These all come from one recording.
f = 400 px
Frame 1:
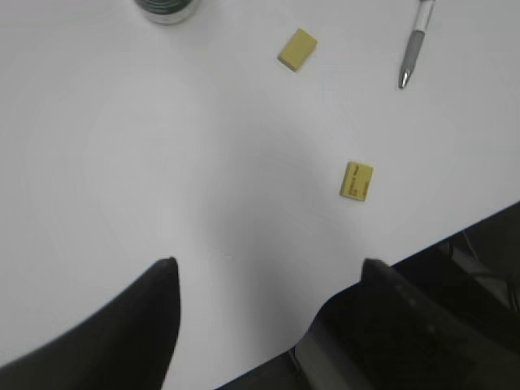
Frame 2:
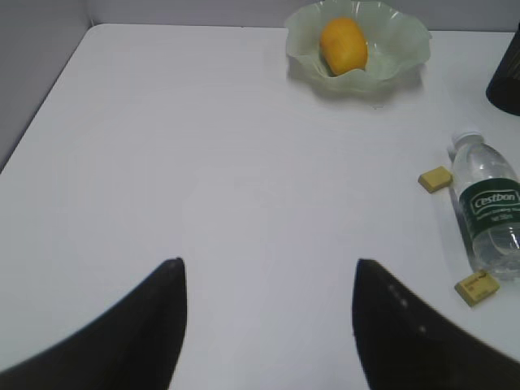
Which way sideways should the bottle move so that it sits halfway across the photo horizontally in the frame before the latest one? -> right
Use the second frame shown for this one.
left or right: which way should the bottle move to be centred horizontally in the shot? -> left
